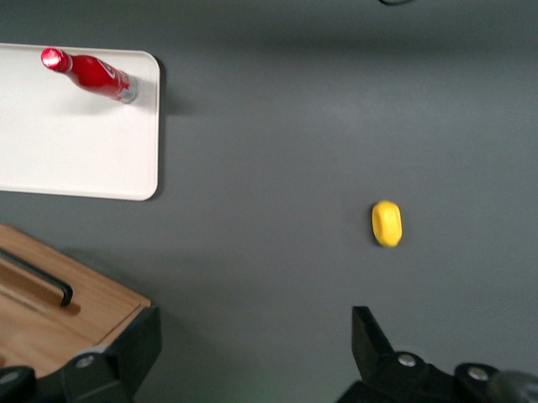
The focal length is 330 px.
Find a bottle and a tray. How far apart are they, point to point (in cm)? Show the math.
Bottle: at (88, 71), depth ≈ 44.1 cm
Tray: at (73, 142), depth ≈ 59.5 cm
Offset across the image ≈ 13.5 cm
Depth offset = 59.5 - 44.1 = 15.4 cm
Total distance = √(offset across the image² + depth offset²) = √(13.5² + 15.4²) = 20.5 cm
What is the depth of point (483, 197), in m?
0.589
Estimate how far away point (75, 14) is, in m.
0.567
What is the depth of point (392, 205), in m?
0.564
